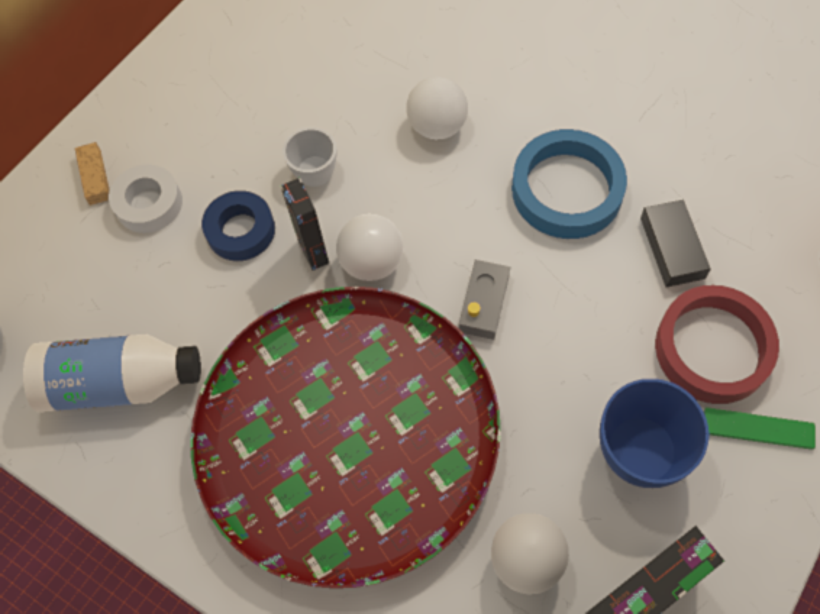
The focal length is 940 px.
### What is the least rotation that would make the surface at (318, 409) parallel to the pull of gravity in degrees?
90 degrees

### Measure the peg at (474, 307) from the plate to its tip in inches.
0.3 inches

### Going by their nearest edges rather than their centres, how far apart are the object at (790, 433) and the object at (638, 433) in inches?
0.9 inches

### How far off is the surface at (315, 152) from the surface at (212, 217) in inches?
4.4 inches

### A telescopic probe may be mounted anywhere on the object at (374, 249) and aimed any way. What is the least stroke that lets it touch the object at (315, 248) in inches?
0.3 inches

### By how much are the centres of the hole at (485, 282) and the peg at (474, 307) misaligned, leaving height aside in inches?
1.2 inches

